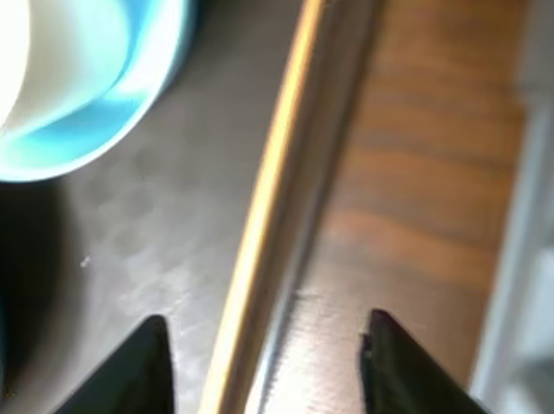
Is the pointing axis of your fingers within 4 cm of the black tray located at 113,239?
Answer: no
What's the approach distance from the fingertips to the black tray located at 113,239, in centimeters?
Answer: 12.4 cm
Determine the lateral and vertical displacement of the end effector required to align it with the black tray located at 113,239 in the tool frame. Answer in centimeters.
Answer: left by 6.1 cm / down by 5.6 cm
